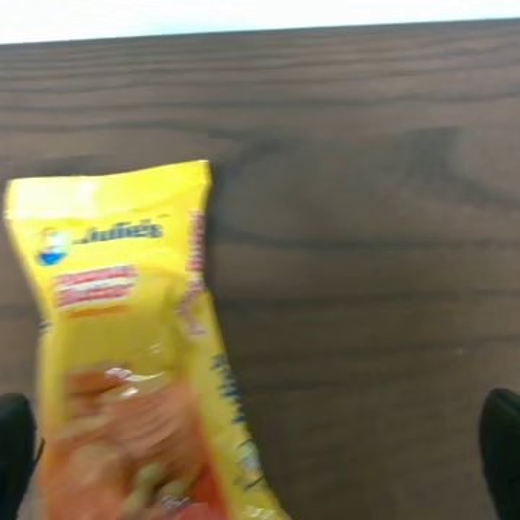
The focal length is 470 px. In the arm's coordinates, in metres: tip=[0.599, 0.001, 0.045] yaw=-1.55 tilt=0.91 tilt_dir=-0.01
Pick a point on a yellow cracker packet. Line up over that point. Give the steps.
Yellow cracker packet: pixel (149, 455)
Where the gripper would land: (244, 444)
Error right in the picture ≈ -0.024 m
Error up in the picture ≈ -0.003 m
Picture right, in the arm's axes = (cos(yaw), sin(yaw)) = (cos(-1.55), sin(-1.55)) = (0.021, -1.000)
Picture up, in the arm's axes = (-sin(yaw), cos(yaw)) = (1.000, 0.021)
Move = error right × picture right + error up × picture up = -0.024 × (0.021, -1.000) + (-0.003) × (1.000, 0.021) = (-0.004, 0.024) m
Goal = tip + move = (0.599, 0.001) + (-0.004, 0.024) = (0.595, 0.025) m
Distance to move = √((-0.004)² + 0.024²) = 0.024 m
Lined up before moving (within 0.02 m)? 0.024 ≥ 0.02, so no
